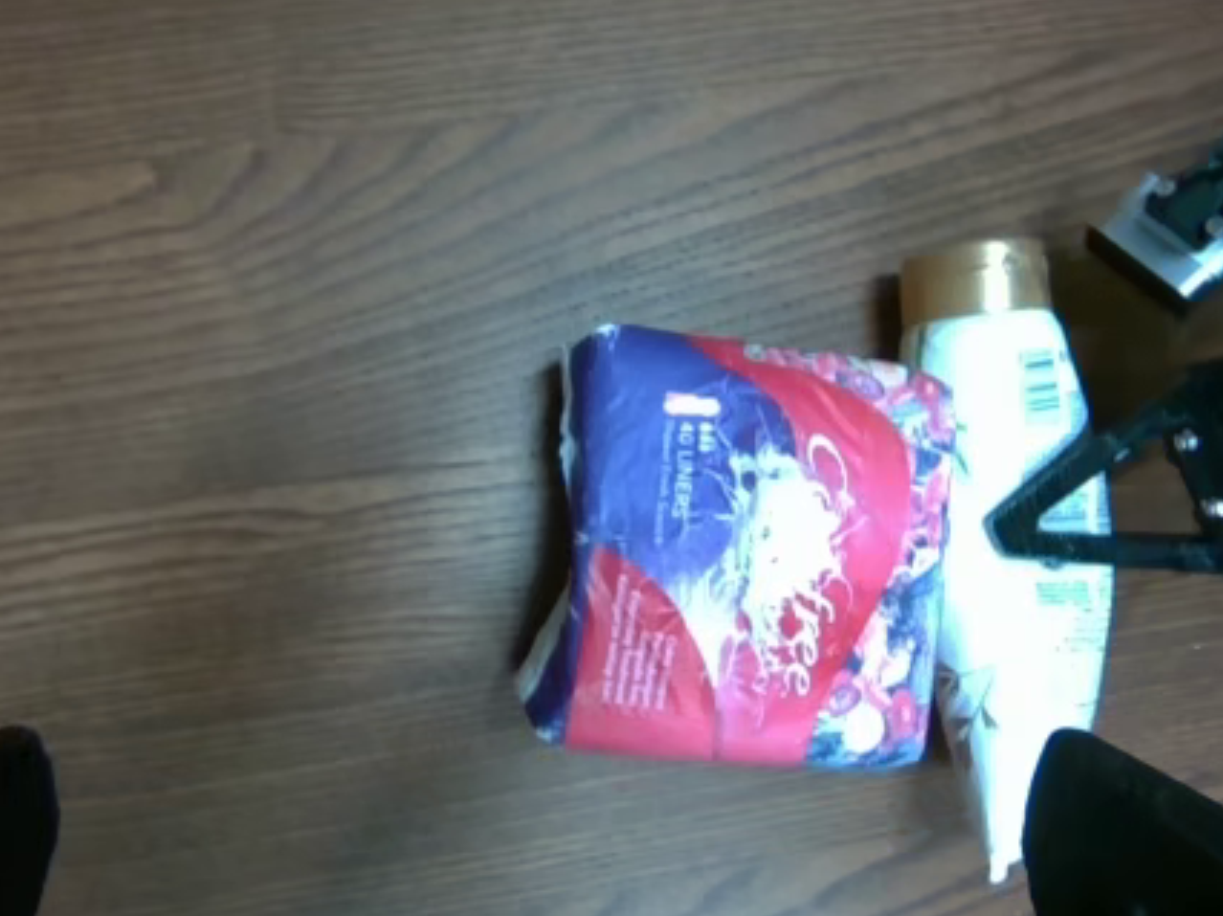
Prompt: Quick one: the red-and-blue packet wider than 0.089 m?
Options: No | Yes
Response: Yes

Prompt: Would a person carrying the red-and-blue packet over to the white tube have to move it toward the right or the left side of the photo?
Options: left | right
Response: right

